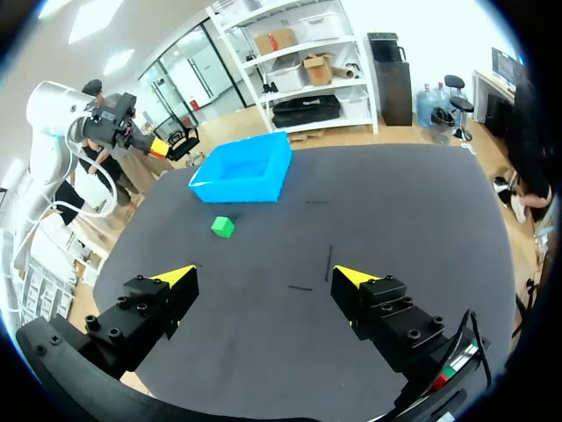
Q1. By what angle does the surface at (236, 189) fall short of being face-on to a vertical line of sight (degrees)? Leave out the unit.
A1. 86

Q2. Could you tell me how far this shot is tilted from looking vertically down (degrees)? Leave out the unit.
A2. 43

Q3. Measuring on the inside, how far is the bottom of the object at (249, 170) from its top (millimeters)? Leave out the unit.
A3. 71

